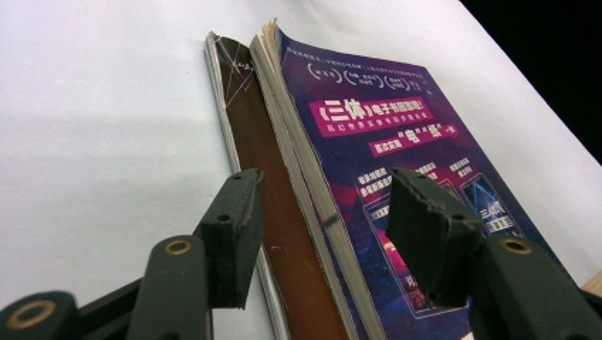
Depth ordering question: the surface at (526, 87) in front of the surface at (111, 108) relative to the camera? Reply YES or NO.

NO

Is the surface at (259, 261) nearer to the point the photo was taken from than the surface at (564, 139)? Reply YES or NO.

YES

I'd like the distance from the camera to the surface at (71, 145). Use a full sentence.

The z-distance from the camera to the surface at (71, 145) is 130 mm.

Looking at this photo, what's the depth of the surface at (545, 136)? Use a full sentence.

The camera's distance to the surface at (545, 136) comes out to 427 mm.

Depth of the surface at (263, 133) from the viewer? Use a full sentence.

The z-distance from the camera to the surface at (263, 133) is 177 mm.

